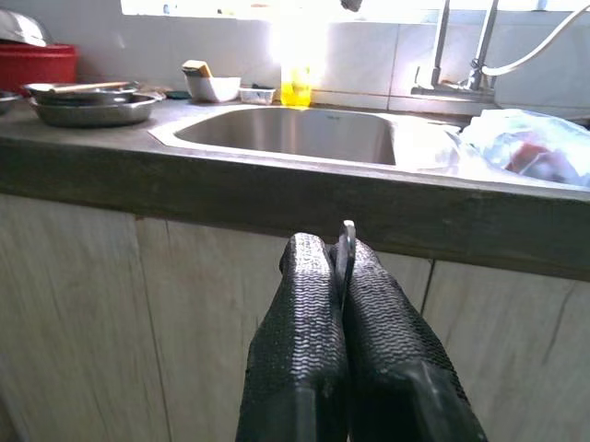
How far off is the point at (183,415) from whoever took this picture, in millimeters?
673 millimeters.
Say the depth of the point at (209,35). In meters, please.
0.911 meters.
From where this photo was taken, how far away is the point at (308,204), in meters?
0.408 meters.
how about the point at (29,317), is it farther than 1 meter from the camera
No.
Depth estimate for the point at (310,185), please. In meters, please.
0.398 meters.
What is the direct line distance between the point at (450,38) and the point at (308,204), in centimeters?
62.8 centimeters.
